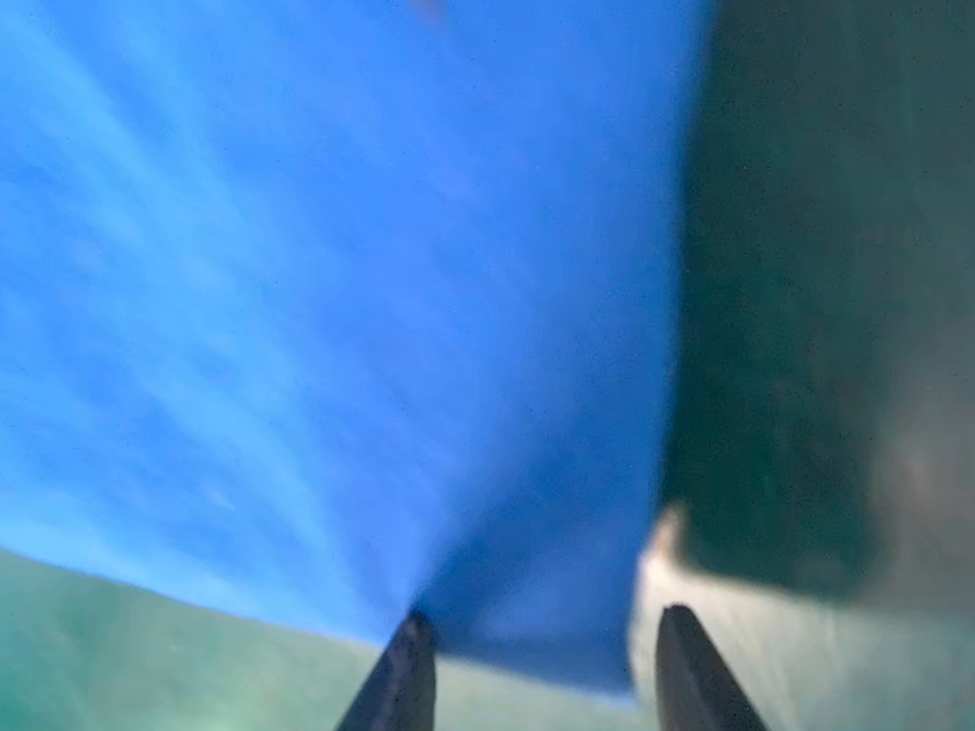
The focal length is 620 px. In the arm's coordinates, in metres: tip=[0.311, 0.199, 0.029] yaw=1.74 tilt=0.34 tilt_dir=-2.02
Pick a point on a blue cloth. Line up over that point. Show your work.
Blue cloth: at (164, 138)
Where the gripper would land: (547, 597)
Gap right in the picture ≈ -0.042 m
Gap up in the picture ≈ 0.072 m
Picture right, in the arm's axes = (cos(yaw), sin(yaw)) = (cos(1.74), sin(1.74)) = (-0.168, 0.986)
Picture up, in the arm's axes = (-sin(yaw), cos(yaw)) = (-0.986, -0.168)
Move = gap right × picture right + gap up × picture up = -0.042 × (-0.168, 0.986) + 0.072 × (-0.986, -0.168) = (-0.064, -0.054) m
Target = tip + move = (0.311, 0.199) + (-0.064, -0.054) = (0.247, 0.145) m
Length of the move = √((-0.064)² + (-0.054)²) = 0.084 m
Lined up before moving (within 0.02 m)? 0.084 ≥ 0.02, so no
